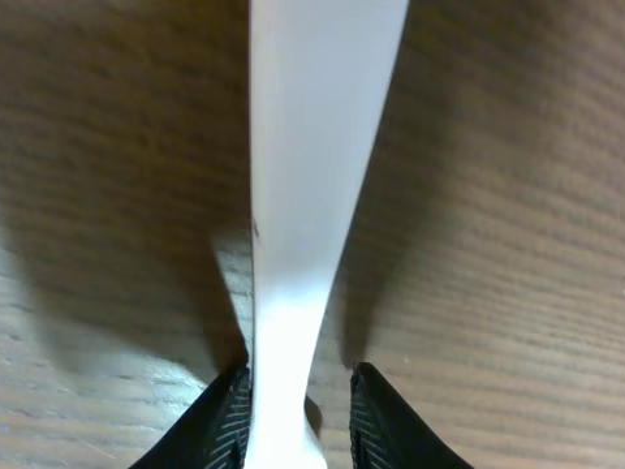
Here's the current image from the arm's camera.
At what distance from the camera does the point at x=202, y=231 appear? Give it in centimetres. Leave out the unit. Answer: 7.5
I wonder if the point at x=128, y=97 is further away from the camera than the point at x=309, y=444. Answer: No.
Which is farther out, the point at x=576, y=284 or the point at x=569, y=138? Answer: point at x=576, y=284
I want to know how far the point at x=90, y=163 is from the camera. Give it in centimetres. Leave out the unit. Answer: 6.4
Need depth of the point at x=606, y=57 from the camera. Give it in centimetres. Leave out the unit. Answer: 7.8
